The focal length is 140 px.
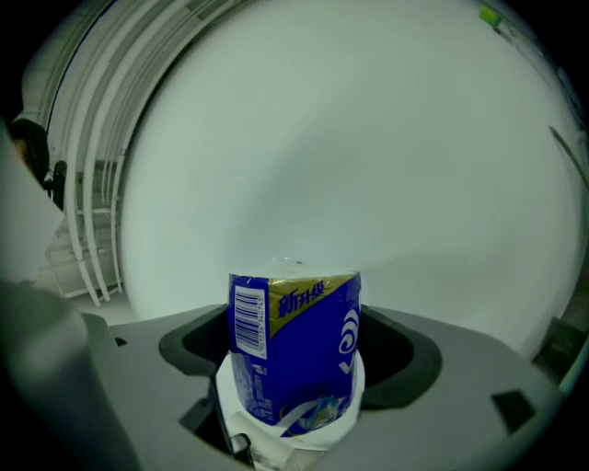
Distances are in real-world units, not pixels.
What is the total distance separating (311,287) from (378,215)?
0.478 ft

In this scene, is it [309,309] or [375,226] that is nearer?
[309,309]

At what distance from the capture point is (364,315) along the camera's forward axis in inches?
3.37

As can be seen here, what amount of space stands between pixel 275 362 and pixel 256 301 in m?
0.039

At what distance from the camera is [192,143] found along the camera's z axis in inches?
10.12

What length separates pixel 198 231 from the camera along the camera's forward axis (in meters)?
0.275

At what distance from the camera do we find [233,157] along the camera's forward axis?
0.738 ft

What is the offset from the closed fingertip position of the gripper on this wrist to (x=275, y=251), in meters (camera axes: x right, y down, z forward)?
(-0.025, -0.030, 0.112)

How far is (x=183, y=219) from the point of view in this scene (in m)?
0.289

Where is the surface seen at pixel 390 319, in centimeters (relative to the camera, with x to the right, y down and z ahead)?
(5.5, 4.8, 6.5)

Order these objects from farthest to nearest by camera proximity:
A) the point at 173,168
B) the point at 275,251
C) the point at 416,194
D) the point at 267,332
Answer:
the point at 173,168
the point at 275,251
the point at 416,194
the point at 267,332

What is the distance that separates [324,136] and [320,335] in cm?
22.7

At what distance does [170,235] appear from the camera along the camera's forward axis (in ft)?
1.046

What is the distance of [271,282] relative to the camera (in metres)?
0.072

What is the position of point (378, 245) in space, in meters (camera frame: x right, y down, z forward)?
(0.109, 0.011, 0.167)

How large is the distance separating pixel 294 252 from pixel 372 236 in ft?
0.368

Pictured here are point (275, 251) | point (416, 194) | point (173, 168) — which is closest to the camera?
point (416, 194)

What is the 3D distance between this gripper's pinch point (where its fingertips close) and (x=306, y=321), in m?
0.042

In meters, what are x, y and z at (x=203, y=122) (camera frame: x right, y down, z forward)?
(-0.221, -0.275, 0.242)

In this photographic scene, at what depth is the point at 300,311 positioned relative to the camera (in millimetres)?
68

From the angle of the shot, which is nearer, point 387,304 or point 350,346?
point 350,346

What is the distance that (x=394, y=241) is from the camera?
160mm

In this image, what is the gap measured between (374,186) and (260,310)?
0.185 metres

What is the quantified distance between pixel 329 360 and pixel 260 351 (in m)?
0.041

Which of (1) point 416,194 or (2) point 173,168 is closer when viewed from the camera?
(1) point 416,194

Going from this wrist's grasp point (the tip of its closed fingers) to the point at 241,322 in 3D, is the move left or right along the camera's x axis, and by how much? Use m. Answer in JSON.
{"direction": "left", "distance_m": 0.026}

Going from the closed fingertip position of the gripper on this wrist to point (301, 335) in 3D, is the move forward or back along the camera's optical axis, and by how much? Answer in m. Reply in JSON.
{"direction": "back", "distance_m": 0.040}
